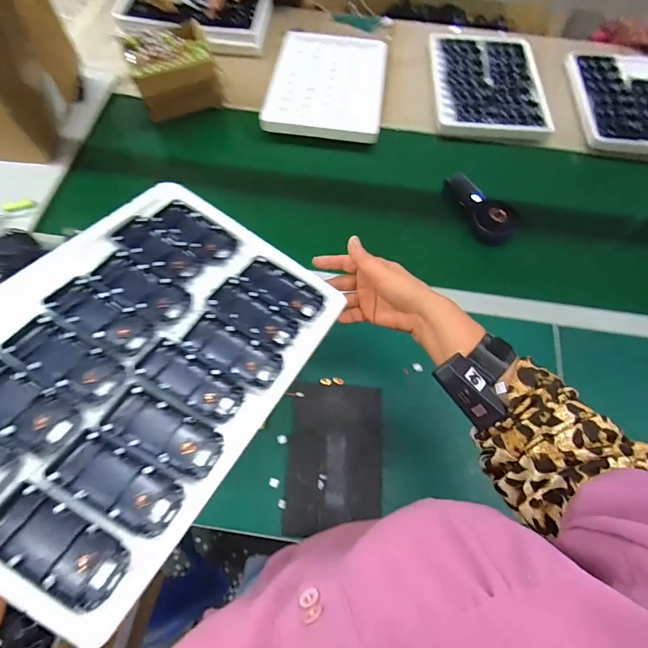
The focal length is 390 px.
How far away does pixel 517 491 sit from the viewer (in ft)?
1.203

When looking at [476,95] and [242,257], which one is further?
[476,95]

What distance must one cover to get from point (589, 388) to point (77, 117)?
1145mm

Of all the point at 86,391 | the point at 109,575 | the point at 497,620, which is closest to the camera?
the point at 497,620

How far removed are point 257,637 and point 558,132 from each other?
1008 millimetres

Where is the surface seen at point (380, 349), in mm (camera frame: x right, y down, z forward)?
(95, 43, 659)

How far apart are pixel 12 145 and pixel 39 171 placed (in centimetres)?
5.8

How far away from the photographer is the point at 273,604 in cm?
24.3

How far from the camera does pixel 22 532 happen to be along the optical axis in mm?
260

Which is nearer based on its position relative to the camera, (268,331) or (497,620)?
(497,620)

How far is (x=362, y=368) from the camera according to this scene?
2.200 ft

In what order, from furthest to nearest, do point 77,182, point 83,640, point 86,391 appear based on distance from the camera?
point 77,182, point 86,391, point 83,640

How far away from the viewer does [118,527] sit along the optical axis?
0.901 feet

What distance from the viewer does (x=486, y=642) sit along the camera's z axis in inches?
6.92

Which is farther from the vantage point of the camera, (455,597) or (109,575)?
(109,575)

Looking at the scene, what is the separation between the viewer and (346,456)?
57.7 cm

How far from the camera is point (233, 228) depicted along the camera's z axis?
44.4 cm

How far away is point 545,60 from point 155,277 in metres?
1.031

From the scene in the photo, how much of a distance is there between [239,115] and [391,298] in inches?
28.38

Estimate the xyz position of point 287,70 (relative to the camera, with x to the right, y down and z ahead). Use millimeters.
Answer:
(-82, -567, 878)

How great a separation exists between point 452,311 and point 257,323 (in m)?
0.201

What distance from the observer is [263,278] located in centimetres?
43.4

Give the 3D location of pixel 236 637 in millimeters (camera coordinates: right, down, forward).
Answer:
(-50, 180, 225)
